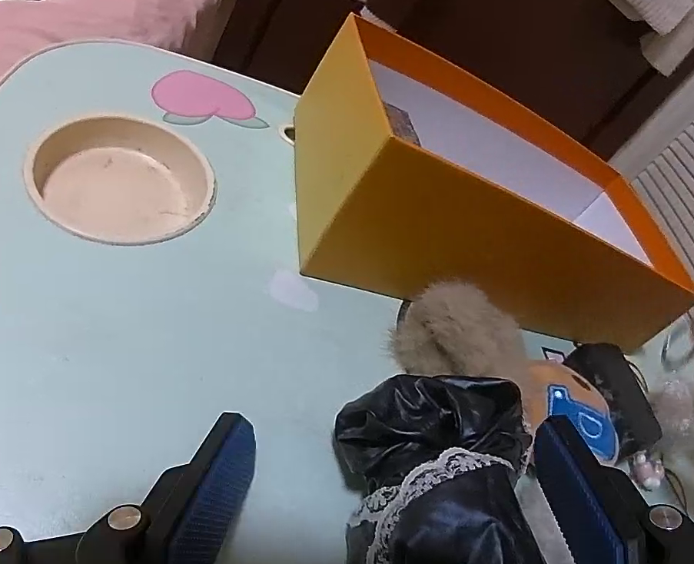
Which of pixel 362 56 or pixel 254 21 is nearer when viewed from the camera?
pixel 362 56

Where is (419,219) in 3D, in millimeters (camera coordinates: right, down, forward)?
(25, -22, 163)

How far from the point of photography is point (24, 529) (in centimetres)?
8.1

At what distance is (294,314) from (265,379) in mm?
30

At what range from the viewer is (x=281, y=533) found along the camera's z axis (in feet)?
0.371

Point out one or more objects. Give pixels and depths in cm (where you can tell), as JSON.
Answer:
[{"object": "black cloth", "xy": [441, 523]}, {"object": "table", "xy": [11, 362], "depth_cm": 10.5}]

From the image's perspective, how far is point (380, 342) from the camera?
6.97 inches

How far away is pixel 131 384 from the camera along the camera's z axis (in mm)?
120

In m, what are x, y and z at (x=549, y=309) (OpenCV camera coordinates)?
(0.099, 0.013, 0.217)

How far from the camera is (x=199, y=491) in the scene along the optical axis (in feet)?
0.271

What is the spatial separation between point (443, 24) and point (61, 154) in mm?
692

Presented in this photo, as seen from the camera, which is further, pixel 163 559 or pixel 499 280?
pixel 499 280

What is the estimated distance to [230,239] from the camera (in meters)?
0.174

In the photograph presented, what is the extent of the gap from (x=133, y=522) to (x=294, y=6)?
30.74 inches

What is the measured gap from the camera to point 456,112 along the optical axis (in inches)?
10.43

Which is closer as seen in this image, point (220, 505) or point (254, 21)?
point (220, 505)

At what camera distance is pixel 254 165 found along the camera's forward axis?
21.0 centimetres

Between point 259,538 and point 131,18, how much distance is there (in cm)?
54.3
